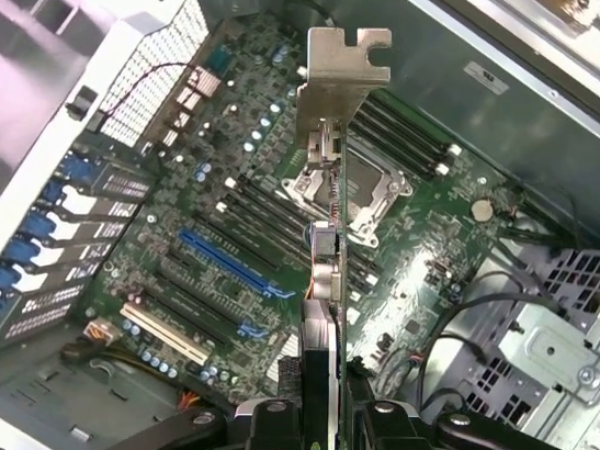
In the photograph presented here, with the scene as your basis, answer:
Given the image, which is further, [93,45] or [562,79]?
[93,45]

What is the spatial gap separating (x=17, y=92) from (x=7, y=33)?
5.0 centimetres

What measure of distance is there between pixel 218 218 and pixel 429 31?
0.735ft

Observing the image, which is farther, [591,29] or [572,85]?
[591,29]

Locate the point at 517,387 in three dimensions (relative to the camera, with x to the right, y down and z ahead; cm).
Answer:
(17.9, 13.4, 34.7)

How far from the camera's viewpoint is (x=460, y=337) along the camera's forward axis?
39.9 cm

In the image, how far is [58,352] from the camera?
33.0cm

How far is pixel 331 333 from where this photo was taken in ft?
0.45

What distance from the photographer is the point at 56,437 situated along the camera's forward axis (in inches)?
9.83

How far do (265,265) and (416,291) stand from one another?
0.14 m

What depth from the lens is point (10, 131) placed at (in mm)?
396

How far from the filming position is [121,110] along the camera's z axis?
11.60 inches

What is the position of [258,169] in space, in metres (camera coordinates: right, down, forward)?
(-0.037, -0.049, 0.388)

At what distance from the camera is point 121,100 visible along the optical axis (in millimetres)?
270

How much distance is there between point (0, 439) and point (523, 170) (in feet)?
1.37

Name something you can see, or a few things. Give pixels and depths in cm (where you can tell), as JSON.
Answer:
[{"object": "bracket", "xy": [344, 74], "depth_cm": 11.9}, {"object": "gpu", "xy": [325, 303]}, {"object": "motherboard", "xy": [423, 270], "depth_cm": 39.1}]

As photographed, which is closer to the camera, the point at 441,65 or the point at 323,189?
the point at 441,65

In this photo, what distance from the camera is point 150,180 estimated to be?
1.206 ft
